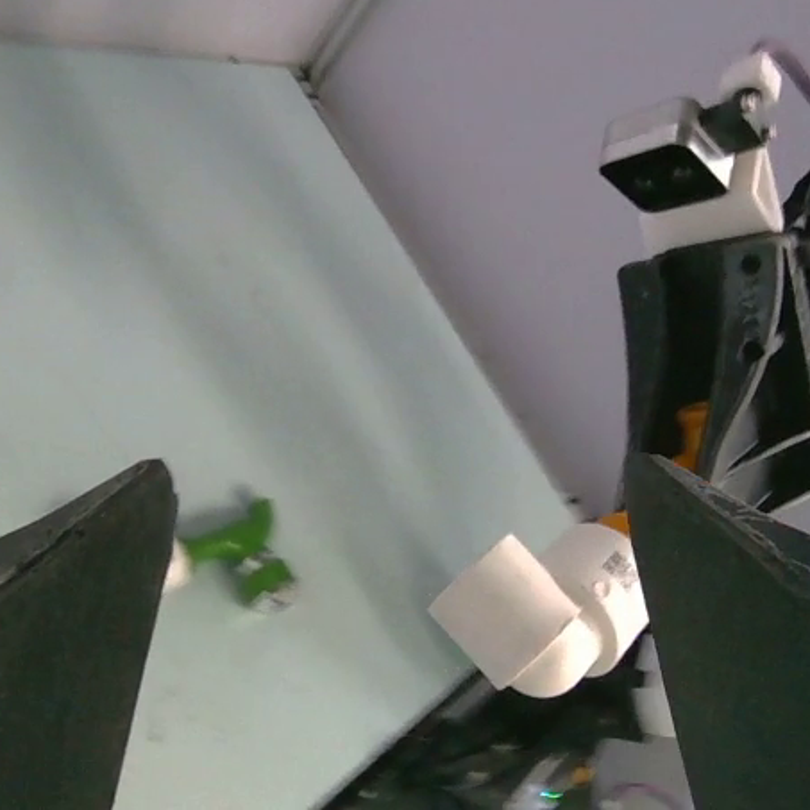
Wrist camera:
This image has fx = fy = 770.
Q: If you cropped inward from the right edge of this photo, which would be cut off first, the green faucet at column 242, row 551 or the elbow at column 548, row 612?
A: the elbow
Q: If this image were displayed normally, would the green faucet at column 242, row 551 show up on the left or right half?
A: left
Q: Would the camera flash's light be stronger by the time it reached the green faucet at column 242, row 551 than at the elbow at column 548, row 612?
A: no
